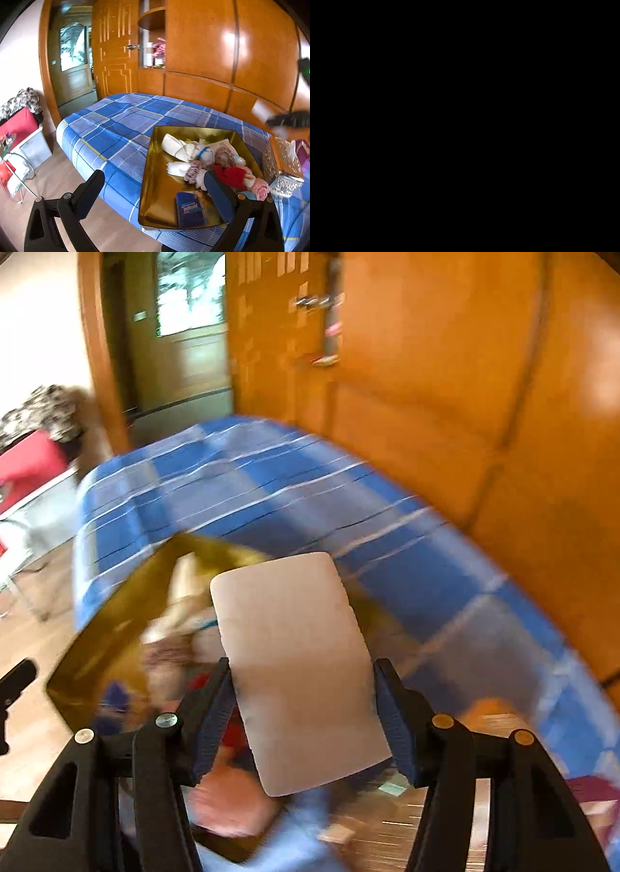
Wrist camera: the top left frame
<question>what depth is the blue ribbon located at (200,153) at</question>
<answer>26.4 cm</answer>
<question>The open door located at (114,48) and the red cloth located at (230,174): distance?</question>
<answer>159.5 cm</answer>
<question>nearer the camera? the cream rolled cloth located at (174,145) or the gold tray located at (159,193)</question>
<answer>the gold tray</answer>
